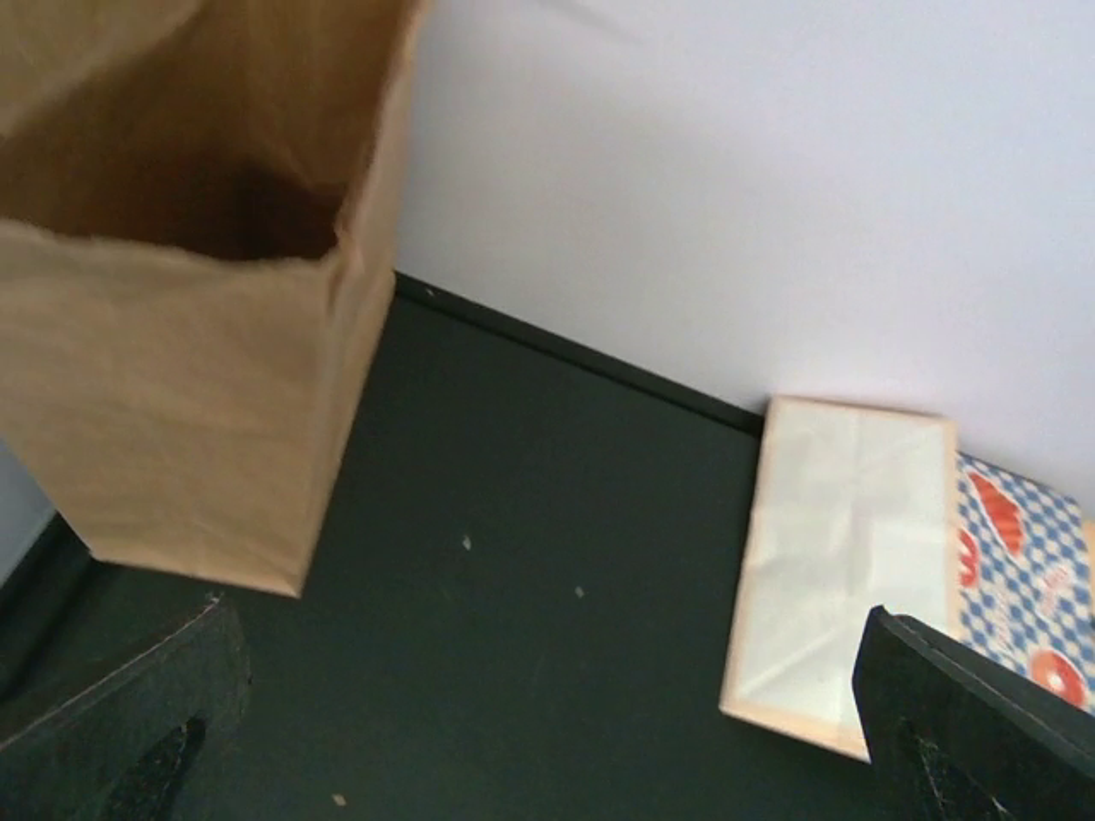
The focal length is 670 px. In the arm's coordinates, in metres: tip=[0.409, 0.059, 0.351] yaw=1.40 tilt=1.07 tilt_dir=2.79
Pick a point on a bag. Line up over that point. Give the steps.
Bag: pixel (202, 149)
Going straight down, the gripper lands at: (369, 802)
Gap right in the image ≈ -0.153 m
Gap up in the image ≈ 0.304 m
Image right, in the arm's axes = (cos(yaw), sin(yaw)) = (cos(1.40), sin(1.40)) = (0.170, 0.985)
Image up, in the arm's axes = (-sin(yaw), cos(yaw)) = (-0.985, 0.170)
Move = gap right · image right + gap up · image up = -0.153 · (0.170, 0.985) + 0.304 · (-0.985, 0.170) = (-0.325, -0.099) m
Goal = tip + move = (0.409, 0.059) + (-0.325, -0.099) = (0.084, -0.040) m
Distance to move = √((-0.325)² + (-0.099)²) = 0.340 m
Lined up to begin with (within 0.02 m)? 0.340 ≥ 0.02, so no
